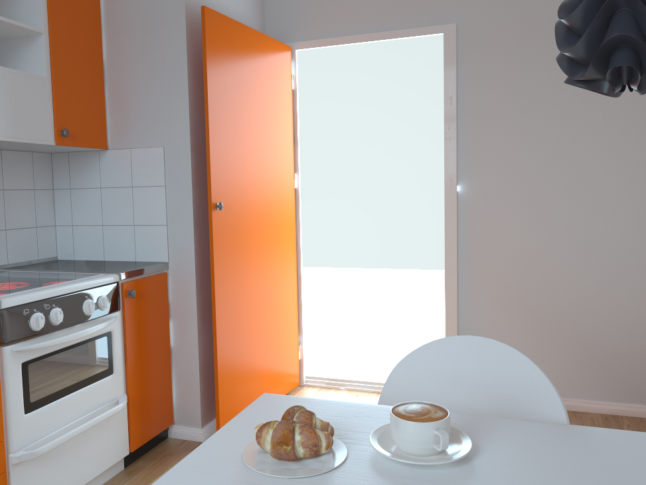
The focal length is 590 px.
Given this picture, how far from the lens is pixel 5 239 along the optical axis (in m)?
2.70

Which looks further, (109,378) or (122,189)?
(122,189)

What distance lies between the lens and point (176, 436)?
2855 mm

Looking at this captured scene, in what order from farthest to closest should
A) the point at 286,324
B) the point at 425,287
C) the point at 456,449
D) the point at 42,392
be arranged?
1. the point at 425,287
2. the point at 286,324
3. the point at 42,392
4. the point at 456,449

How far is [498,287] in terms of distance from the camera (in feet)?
10.6

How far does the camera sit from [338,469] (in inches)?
34.9

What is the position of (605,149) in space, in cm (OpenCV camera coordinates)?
(142, -47, 301)

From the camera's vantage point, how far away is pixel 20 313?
76.7 inches

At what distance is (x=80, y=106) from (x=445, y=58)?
1.88 metres

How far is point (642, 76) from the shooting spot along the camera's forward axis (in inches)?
28.7

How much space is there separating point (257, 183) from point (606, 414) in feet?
7.11

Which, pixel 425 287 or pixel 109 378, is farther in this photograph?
pixel 425 287

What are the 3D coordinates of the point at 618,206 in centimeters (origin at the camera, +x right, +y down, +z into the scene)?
(149, -18, 301)

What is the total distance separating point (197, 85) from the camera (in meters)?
2.77

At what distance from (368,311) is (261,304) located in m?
8.10

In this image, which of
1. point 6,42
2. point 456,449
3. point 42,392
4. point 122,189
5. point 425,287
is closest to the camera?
point 456,449

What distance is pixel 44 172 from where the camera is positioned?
2.92m

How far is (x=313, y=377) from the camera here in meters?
3.61

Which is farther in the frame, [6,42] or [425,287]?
[425,287]

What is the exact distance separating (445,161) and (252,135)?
41.6 inches

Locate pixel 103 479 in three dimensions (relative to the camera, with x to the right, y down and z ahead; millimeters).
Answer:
(-908, 981, 2419)

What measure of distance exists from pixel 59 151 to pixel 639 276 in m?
2.97

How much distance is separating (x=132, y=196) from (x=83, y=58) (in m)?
0.67
